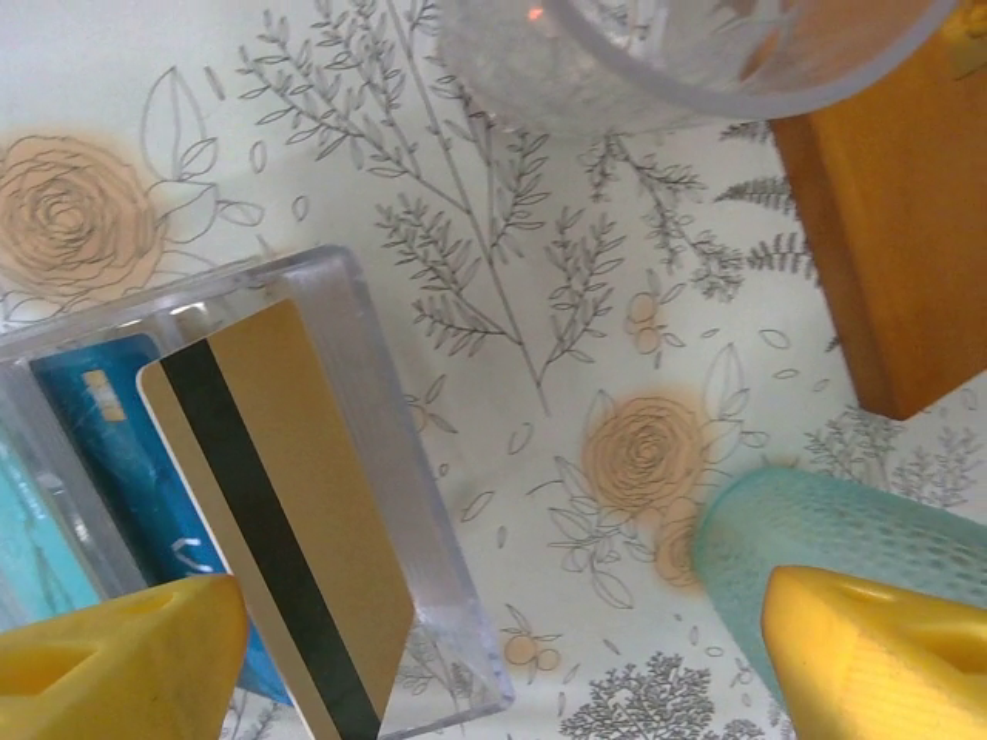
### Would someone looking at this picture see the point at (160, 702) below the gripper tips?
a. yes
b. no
a

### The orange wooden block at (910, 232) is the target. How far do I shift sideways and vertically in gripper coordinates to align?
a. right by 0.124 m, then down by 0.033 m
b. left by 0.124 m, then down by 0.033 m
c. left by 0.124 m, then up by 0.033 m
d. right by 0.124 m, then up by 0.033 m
d

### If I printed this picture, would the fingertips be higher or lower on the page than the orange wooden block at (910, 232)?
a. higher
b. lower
b

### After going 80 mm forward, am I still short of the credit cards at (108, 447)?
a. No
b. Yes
a

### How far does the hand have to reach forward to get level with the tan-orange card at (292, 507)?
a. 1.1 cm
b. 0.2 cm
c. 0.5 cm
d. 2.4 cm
d

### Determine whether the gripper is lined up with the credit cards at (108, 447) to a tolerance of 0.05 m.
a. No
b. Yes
a

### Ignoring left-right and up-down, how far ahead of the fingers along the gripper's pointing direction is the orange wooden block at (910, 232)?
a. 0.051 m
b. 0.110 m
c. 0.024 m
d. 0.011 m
b

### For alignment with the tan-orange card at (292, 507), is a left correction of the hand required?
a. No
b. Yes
b

